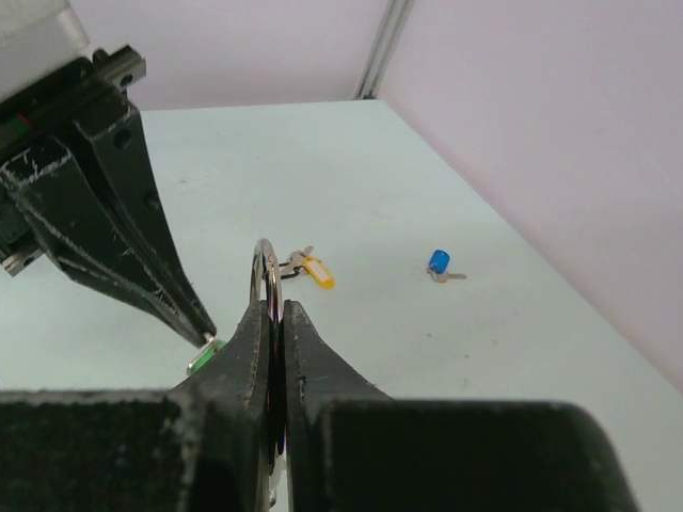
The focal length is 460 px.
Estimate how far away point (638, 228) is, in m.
0.57
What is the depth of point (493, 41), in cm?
68.7
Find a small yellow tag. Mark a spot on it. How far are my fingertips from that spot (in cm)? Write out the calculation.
Where the fingertips would meet: at (278, 310), depth: about 14.9 cm
Small yellow tag: at (312, 264), depth: about 55.1 cm
Ahead = object depth - fingertip depth = 55.1 - 14.9 = 40.2 cm
Right of the fingertips: about 3.9 cm
Down from the fingertips: about -1.0 cm
Distance = sqrt(ahead^2 + right^2 + down^2) = sqrt(40.2^2 + 3.9^2 + (-1.0)^2) = 40.4 cm
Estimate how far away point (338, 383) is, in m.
0.08
